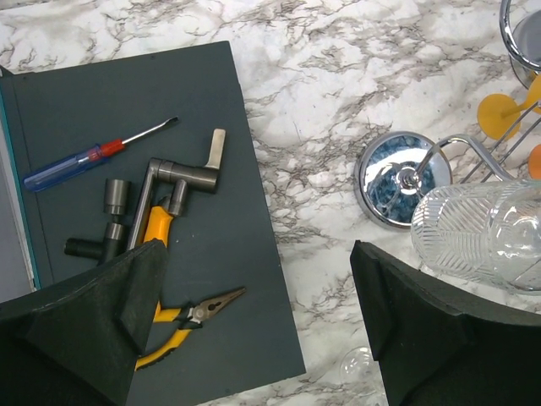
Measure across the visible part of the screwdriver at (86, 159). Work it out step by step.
Physical size ≈ 19.1 cm
Edges: (26, 186), (177, 119)
Size in the image = √((177 − 26)² + (186 − 119)²) = 165 px
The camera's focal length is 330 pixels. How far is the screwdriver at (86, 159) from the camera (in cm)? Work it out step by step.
Distance from the camera = focal length × physical size / size in the image = 330 × 19.1 / 165 = 38.2 cm
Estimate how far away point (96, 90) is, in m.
0.409
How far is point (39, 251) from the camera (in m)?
0.389
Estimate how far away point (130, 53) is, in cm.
46.2
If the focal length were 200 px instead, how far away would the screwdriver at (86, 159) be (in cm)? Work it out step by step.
Distance from the camera = focal length × physical size / size in the image = 200 × 19.1 / 165 = 23.2 cm
